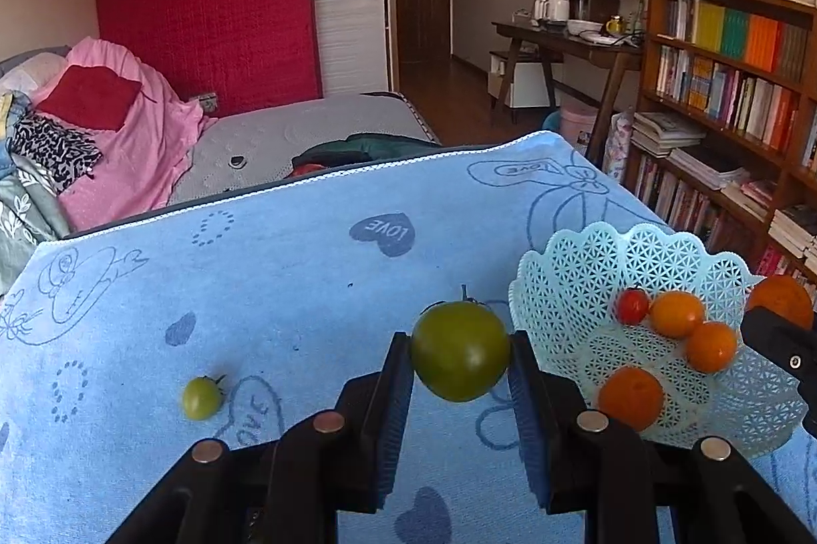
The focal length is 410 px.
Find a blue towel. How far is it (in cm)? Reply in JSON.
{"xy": [288, 288], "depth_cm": 33.3}
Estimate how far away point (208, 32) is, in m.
2.215
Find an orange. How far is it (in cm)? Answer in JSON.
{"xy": [632, 396], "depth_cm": 20.1}
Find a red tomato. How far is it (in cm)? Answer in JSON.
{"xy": [632, 303], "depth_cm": 28.2}
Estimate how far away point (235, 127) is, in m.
1.760
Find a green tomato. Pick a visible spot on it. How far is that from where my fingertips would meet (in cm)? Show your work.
Where the fingertips would meet: at (459, 346), depth ≈ 13.1 cm
Green tomato: at (458, 339), depth ≈ 10.9 cm
Forward = object depth - fingertip depth = 10.9 - 13.1 = -2.2 cm
Right of the fingertips ≈ 0.0 cm
Down from the fingertips ≈ -0.8 cm
Straight-line distance = √(forward² + right² + down²) = √((-2.2)² + 0.0² + (-0.8)²) = 2.3 cm
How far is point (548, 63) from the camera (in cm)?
262.6
